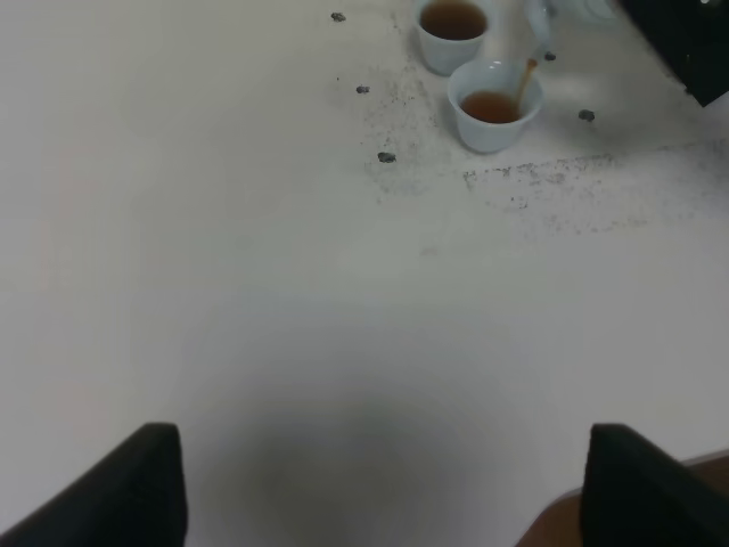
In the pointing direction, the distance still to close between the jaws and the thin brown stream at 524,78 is 0.334 m.
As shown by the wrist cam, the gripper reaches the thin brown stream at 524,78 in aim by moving up.
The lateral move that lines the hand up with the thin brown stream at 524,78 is 0.092 m to the right.
